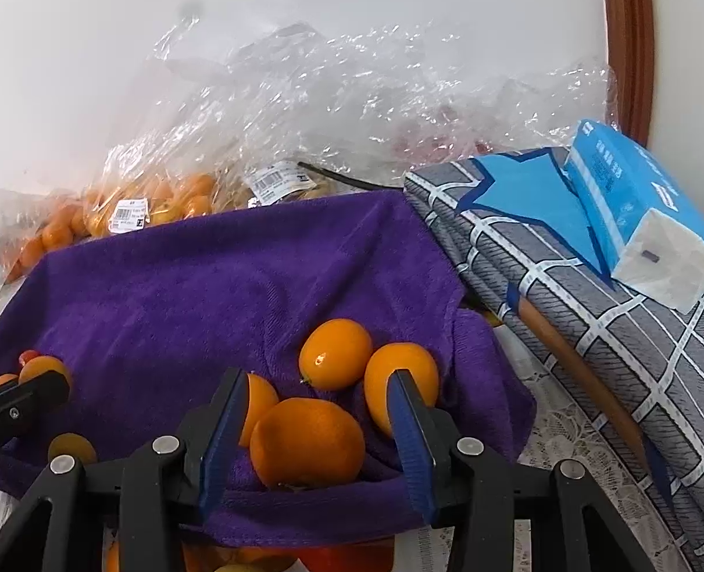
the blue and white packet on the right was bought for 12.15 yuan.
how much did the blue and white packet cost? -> 12.15 yuan
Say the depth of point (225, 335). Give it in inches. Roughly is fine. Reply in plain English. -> About 8 inches from the camera.
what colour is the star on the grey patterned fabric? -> the star is light blue with a darker blue edge.
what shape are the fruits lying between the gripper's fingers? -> they're roundish, some a bit oval.
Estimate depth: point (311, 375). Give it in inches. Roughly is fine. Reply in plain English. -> Approximately 6 inches.
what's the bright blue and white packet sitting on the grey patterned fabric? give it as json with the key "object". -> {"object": "pack of tissues"}
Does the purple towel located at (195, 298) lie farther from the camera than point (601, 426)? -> Yes
